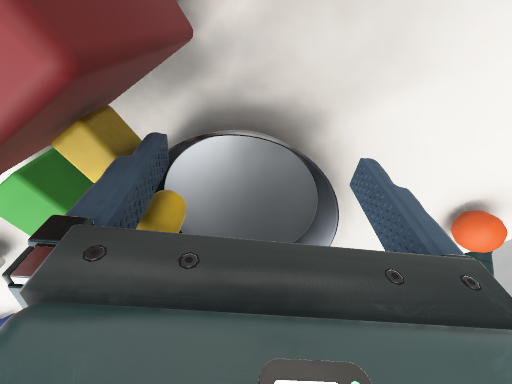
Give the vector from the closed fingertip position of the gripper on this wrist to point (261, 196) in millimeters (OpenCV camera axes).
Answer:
(0, 23, 105)

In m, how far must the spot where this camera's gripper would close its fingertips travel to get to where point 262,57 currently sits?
0.090

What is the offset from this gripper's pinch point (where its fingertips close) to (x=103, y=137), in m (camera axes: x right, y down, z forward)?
(-0.078, -0.008, -0.029)

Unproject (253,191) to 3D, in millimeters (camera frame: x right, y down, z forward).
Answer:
(-2, 0, 254)

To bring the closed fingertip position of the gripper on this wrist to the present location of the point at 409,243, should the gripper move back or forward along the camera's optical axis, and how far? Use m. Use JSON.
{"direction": "back", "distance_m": 0.050}

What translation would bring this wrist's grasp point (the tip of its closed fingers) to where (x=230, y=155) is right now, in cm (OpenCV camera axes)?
(-2.8, -1.5, 8.0)

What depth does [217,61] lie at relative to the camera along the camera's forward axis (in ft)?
0.632

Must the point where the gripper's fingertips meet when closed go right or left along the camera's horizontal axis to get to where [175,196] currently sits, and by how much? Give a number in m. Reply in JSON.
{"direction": "left", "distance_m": 0.050}

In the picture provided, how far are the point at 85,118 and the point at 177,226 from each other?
66 mm

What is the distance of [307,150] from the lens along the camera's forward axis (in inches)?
9.11

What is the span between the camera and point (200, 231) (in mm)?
288

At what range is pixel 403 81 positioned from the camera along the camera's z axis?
0.196 metres

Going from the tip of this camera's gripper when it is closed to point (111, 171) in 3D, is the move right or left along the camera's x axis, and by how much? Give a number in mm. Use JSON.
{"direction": "left", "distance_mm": 64}

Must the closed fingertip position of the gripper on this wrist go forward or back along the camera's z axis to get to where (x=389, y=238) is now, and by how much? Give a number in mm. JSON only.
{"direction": "back", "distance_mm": 36}

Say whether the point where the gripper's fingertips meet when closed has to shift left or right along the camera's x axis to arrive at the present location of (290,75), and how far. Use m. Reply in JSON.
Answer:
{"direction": "right", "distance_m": 0.021}

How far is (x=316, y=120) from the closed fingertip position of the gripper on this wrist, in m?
0.089

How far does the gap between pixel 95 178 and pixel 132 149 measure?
2.3 cm

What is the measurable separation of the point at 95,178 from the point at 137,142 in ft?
0.094

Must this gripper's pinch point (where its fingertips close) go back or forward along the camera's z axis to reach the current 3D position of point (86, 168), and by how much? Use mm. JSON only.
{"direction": "back", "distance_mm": 23}

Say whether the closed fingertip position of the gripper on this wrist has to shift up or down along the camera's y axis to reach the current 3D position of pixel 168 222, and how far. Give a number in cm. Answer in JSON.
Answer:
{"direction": "down", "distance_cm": 3.3}
